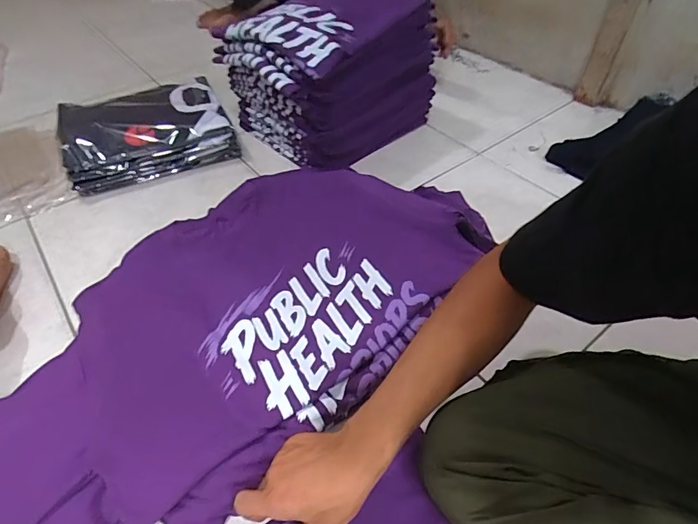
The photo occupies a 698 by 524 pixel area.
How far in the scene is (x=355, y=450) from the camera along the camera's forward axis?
1.286 feet

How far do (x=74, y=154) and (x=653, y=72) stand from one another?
109.6cm

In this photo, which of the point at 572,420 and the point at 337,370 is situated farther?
the point at 337,370

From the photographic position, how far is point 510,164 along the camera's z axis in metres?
0.828

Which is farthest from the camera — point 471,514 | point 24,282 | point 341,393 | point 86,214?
point 86,214

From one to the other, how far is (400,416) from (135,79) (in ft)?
3.539

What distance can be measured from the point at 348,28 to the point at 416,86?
0.558 ft

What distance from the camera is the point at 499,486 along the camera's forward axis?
1.176ft

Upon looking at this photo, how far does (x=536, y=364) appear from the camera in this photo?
0.462 metres

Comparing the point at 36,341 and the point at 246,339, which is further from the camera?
the point at 36,341

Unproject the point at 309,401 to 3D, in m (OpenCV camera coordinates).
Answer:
(-0.045, 0.157, 0.480)

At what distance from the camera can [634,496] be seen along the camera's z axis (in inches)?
13.38

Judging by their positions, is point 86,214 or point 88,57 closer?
point 86,214

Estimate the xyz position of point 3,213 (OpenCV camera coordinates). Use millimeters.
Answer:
(-613, -86, 753)

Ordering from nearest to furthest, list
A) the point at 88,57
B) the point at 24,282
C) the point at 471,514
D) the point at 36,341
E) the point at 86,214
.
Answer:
the point at 471,514, the point at 36,341, the point at 24,282, the point at 86,214, the point at 88,57

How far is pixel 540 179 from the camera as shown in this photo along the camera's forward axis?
80.5 cm

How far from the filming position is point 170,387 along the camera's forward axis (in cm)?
48.2

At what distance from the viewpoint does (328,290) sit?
57.7cm

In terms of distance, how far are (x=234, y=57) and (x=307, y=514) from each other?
2.327 ft

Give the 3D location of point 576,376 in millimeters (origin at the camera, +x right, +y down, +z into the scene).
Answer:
(225, 112, 419)

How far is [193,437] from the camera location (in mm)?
445

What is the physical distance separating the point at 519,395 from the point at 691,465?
5.45 inches

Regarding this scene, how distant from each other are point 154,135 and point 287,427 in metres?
0.632
